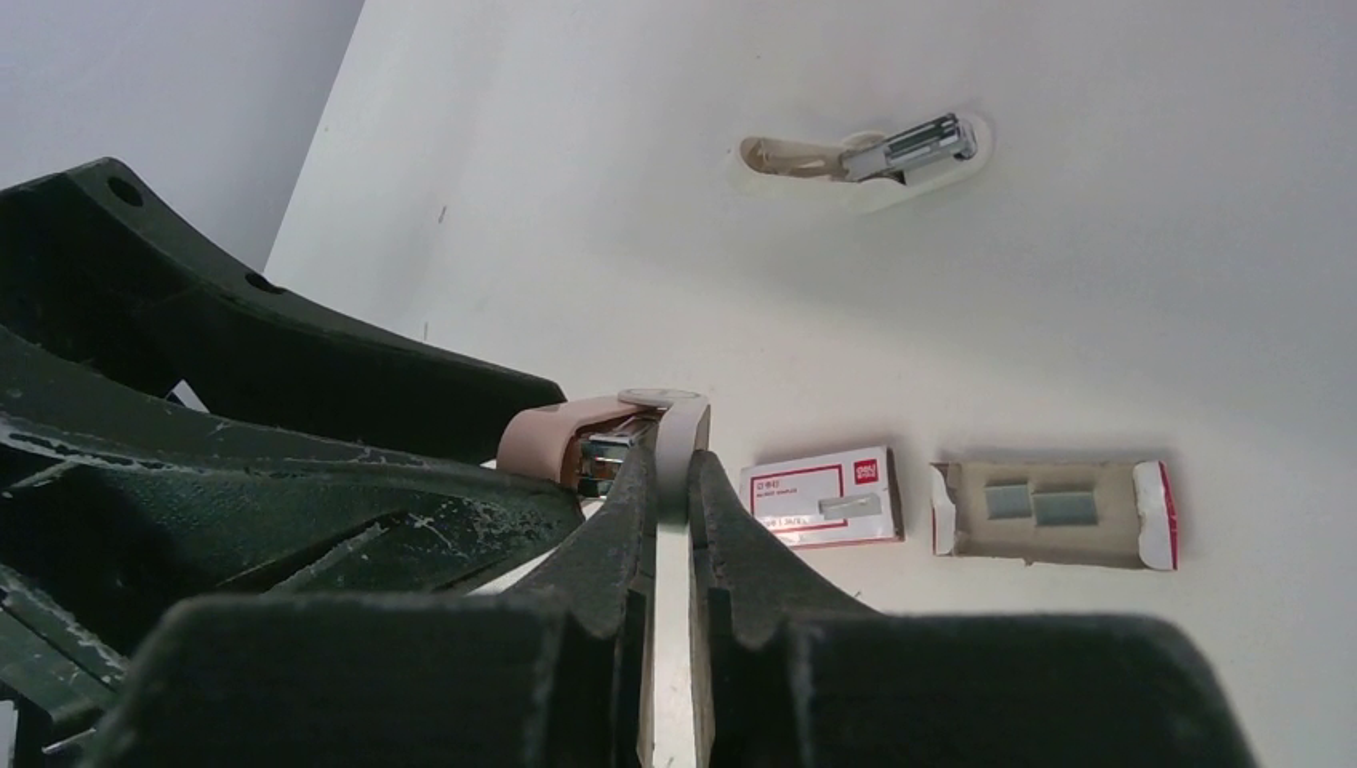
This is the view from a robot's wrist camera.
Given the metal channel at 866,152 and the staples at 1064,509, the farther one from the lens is the metal channel.
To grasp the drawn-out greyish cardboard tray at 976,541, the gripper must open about 38 mm.
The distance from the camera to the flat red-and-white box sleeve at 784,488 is 299 mm.
